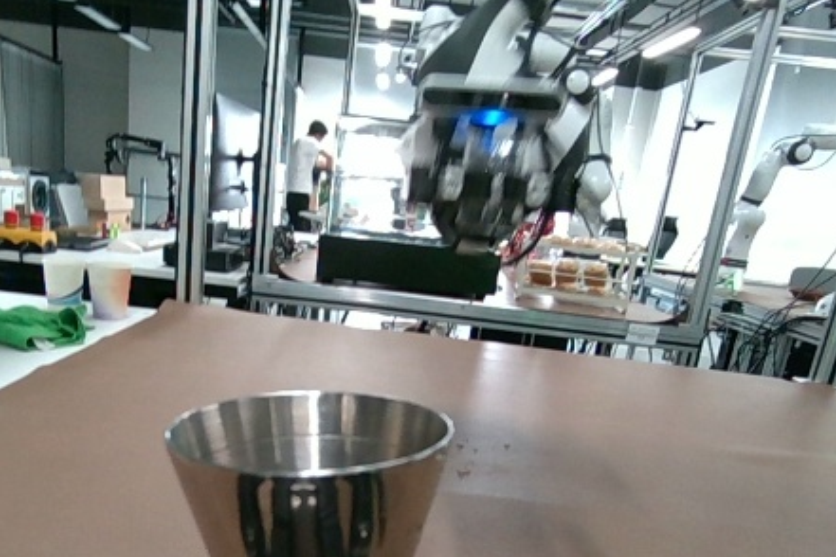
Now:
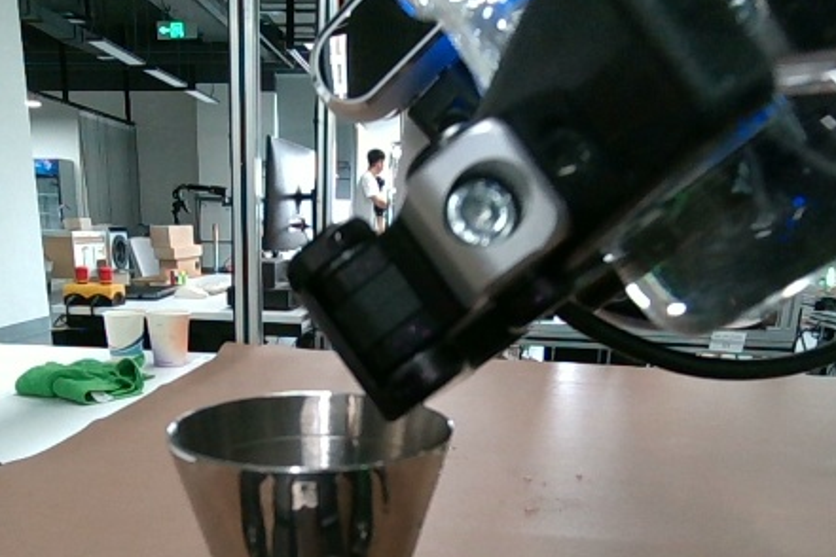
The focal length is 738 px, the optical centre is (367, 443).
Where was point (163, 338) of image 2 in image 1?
[104, 290]
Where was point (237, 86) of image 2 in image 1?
[192, 41]
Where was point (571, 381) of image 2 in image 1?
[498, 360]
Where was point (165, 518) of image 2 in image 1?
[122, 462]
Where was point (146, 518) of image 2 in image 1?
[103, 461]
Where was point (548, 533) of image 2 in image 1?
[479, 493]
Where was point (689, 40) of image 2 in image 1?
moved
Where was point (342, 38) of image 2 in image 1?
moved
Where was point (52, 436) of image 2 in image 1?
out of view
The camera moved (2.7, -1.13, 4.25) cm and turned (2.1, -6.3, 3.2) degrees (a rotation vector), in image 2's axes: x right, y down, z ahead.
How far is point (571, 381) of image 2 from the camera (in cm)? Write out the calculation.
Same point in image 1: (498, 360)
Lens distortion: small
Corrected for the turn = (498, 360) rotated by (-2.1, 6.3, -3.2) degrees = (579, 376)
Shift in x = 579 − 571 = 8 px, too small to triangulate
Depth ≈ 112.4 cm
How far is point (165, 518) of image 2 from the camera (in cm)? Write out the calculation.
Same point in image 1: (122, 462)
Lens distortion: small
Corrected for the turn = (122, 462) rotated by (-2.1, 6.3, -3.2) degrees = (211, 499)
Shift in x = 211 − 165 = 46 px
Pixels from centre = 211 − 367 = -156 px
Depth = (focal length × move right − pixels from centre × move ahead) ÷ shift = (738 × 2.7 − (-156) × 4.25) ÷ 46 = (1992.6 − (-663)) ÷ 46 = 2655.6 ÷ 46 = 57.7 cm
